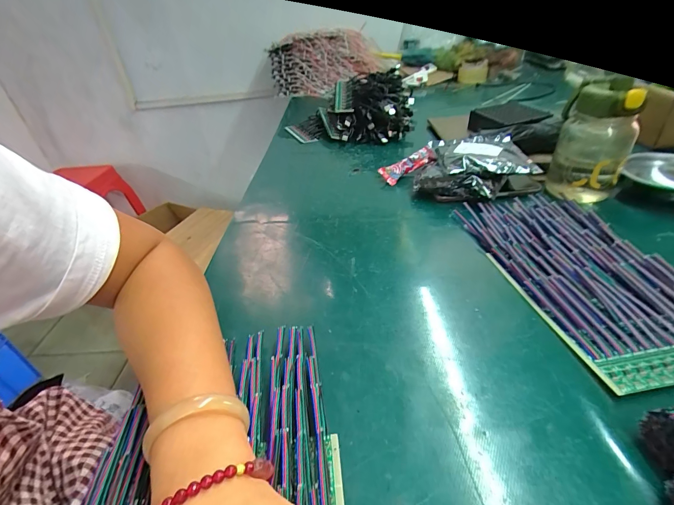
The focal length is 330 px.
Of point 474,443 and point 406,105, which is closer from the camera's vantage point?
point 474,443

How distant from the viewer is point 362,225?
0.488 m

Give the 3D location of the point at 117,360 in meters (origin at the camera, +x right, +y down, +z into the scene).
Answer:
(-0.791, 0.391, 1.204)

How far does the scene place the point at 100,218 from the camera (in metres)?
0.251

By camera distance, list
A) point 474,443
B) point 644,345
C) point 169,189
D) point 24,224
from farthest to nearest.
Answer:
point 169,189 → point 644,345 → point 474,443 → point 24,224

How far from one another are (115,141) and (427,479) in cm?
180.0

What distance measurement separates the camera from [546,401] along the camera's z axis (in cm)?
26.0

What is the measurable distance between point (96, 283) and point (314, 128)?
0.678 m

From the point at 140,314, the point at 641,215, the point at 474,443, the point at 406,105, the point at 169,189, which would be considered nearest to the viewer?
the point at 474,443

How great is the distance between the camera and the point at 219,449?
18.3 cm

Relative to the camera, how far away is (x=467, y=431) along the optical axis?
0.245 meters

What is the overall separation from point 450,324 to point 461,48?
1249mm

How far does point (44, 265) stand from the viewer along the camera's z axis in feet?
0.714

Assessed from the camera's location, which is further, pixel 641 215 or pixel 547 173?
pixel 547 173

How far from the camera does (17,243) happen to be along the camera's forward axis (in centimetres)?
20.1

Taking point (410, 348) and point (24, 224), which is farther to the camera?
point (410, 348)

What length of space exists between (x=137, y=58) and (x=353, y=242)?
1.321m

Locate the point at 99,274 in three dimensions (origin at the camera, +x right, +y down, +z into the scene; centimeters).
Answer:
(-17.7, 1.6, 24.8)

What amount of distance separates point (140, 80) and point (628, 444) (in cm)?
166.7

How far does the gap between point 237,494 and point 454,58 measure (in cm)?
143.3

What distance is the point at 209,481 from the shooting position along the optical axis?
0.551 ft

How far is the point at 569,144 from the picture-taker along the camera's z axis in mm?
506

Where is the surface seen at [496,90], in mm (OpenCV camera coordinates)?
(537, -543, 1120)
